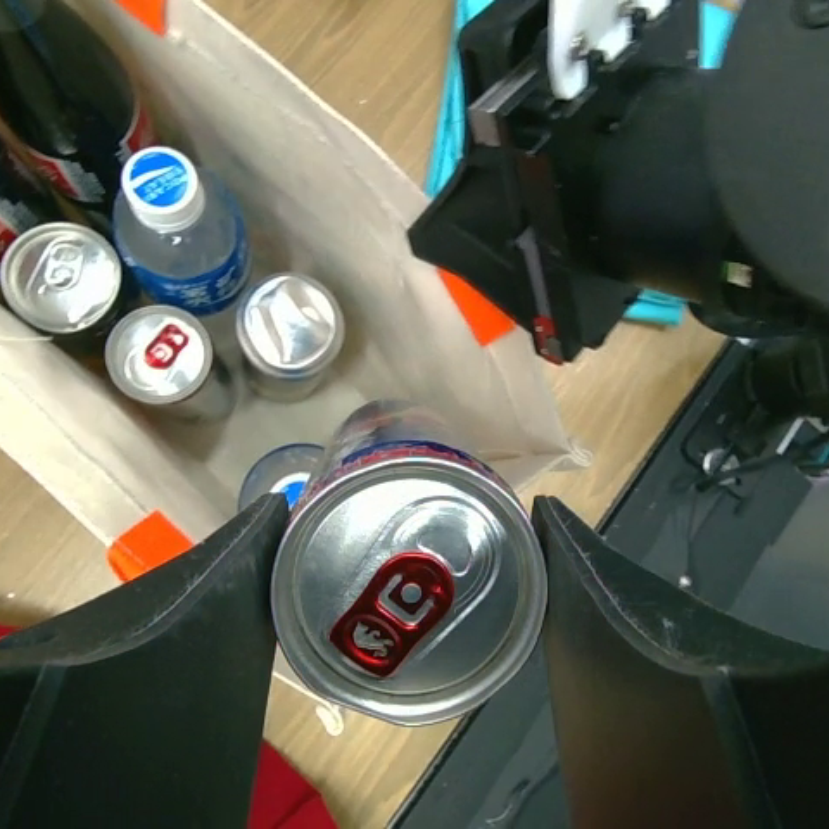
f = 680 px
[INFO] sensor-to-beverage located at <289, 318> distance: 35cm
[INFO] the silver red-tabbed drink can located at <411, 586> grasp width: 5cm
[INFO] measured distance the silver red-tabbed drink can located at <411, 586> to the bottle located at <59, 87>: 28cm
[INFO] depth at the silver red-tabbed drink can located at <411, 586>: 12cm
